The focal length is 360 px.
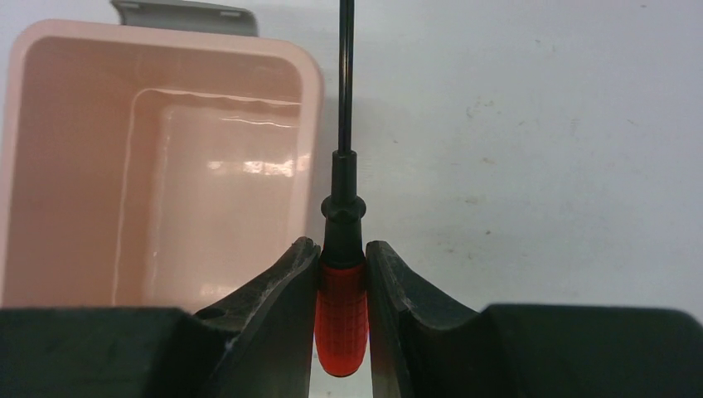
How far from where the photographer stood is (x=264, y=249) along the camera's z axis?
0.377m

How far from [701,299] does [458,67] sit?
13.10 inches

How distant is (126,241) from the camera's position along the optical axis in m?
0.353

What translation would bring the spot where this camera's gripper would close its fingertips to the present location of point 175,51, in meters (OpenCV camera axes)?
(-0.114, -0.117, 0.092)

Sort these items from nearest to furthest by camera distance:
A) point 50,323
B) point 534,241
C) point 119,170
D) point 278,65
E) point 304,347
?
1. point 50,323
2. point 304,347
3. point 278,65
4. point 119,170
5. point 534,241

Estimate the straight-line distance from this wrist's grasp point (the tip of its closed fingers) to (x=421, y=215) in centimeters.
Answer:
23.3

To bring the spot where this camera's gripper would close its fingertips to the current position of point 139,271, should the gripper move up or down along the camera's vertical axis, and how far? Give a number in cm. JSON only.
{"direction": "down", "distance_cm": 5.8}

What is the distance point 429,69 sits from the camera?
36.4 centimetres

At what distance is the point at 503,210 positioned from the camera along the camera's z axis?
1.190 feet

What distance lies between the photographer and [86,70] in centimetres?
27.4

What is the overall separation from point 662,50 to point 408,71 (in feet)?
0.814

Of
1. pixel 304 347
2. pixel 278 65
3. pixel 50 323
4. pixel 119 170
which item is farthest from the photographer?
pixel 119 170

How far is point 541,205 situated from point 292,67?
27.9 centimetres

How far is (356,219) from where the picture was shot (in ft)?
0.435

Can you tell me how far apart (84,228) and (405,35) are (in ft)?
1.143

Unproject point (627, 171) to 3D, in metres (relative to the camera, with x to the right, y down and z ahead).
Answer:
(0.277, -0.027, 0.354)

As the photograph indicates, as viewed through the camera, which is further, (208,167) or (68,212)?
(208,167)

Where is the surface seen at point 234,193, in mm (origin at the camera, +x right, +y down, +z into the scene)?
(-120, -5, 378)

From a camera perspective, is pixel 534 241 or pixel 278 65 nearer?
pixel 278 65

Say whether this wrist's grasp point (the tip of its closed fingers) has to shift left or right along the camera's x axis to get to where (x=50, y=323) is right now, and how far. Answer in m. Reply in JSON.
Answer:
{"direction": "left", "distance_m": 0.025}

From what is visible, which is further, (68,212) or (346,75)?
(68,212)

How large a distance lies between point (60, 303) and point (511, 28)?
1.576ft

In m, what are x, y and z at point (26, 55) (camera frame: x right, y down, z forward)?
(-0.217, -0.096, 0.239)

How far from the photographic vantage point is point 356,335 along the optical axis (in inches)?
5.62

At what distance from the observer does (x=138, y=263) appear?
1.212 ft

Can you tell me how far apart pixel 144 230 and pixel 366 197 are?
0.234m

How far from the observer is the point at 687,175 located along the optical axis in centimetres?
35.0
